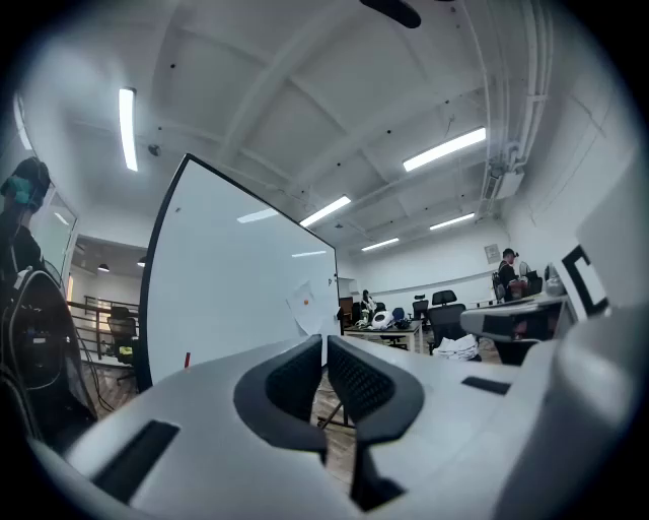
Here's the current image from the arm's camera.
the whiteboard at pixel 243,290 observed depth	0.5 metres.
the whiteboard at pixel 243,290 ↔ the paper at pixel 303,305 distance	0.4 metres.
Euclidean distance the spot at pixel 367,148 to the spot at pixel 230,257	3.0 metres.
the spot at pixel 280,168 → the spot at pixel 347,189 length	1.6 metres.
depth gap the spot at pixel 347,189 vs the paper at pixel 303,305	2.7 metres.
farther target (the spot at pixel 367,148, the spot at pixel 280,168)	The spot at pixel 280,168.
